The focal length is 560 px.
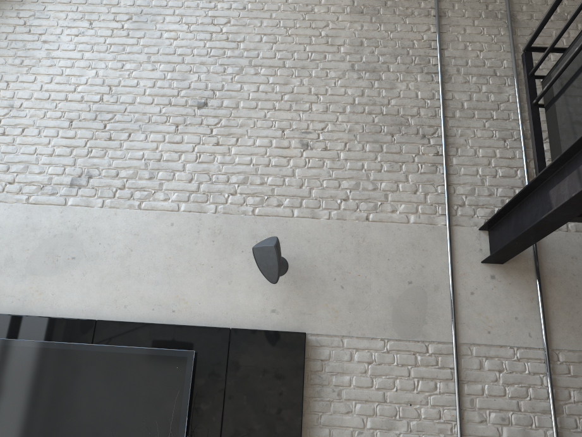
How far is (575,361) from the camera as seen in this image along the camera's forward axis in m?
3.67

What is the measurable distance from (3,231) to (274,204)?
1.93 meters

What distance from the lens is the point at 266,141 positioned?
413 centimetres

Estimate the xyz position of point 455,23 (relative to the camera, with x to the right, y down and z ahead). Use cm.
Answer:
(133, -157, 443)

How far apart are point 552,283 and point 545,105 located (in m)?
1.31

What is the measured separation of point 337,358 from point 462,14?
288 centimetres

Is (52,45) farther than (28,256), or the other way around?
(52,45)

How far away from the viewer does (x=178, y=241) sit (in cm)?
390

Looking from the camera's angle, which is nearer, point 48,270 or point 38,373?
point 38,373

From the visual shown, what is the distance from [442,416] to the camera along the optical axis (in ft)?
11.7

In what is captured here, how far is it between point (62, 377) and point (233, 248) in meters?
1.32

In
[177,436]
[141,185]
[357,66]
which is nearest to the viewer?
[177,436]

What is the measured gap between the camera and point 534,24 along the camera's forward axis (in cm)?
443

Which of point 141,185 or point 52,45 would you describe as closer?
point 141,185

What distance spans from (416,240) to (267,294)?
42.9 inches

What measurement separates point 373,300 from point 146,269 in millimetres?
1543

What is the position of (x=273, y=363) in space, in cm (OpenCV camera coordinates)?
(-11, 90, 357)

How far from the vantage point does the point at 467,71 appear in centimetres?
430

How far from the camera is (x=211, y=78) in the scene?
169 inches

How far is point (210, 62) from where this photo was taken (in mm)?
4339

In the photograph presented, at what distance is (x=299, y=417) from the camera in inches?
137

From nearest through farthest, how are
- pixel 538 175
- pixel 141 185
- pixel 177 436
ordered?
1. pixel 538 175
2. pixel 177 436
3. pixel 141 185

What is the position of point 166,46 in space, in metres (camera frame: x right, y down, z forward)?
(-1.00, -1.38, 4.39)
